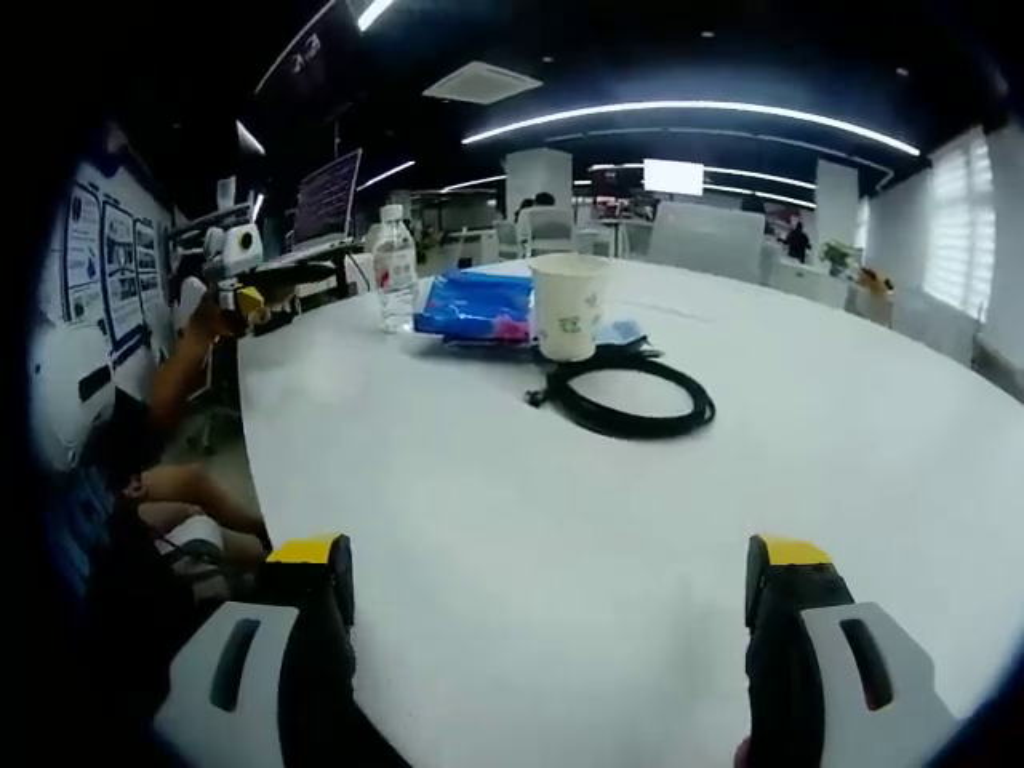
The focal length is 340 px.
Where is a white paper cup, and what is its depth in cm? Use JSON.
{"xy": [570, 280], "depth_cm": 25.5}
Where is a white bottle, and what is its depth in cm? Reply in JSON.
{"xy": [392, 248], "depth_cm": 38.9}
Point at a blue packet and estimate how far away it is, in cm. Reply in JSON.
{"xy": [471, 304], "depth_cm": 36.0}
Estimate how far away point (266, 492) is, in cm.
16.8
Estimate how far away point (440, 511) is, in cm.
17.4
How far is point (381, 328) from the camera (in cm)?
47.3
